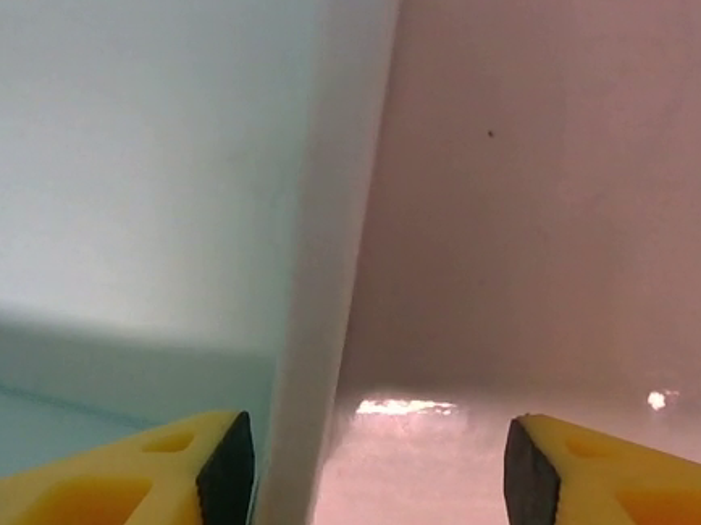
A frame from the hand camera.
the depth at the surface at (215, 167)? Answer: Around 13.1 cm.
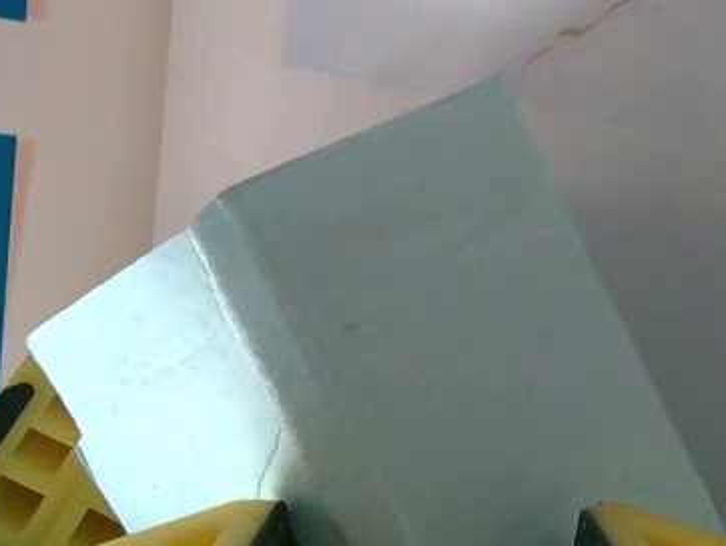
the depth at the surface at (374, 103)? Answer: Around 27.0 cm.
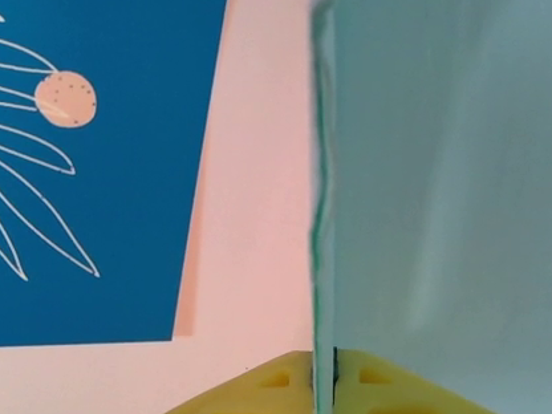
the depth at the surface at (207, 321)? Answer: Around 43.4 cm.
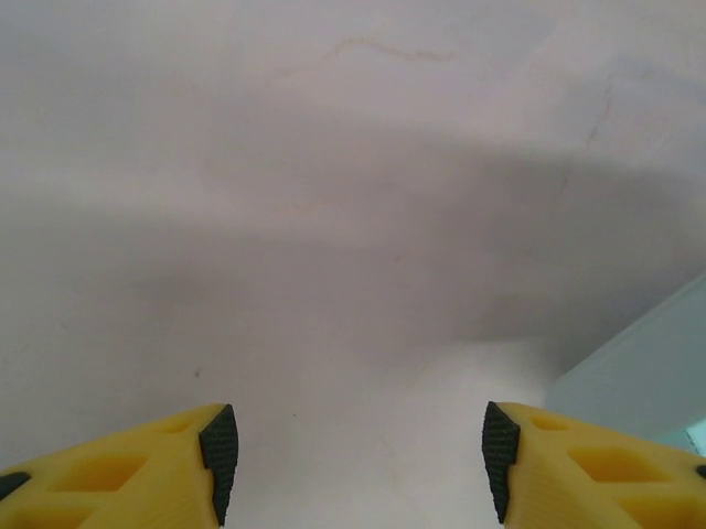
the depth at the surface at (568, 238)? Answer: Around 25.6 cm.
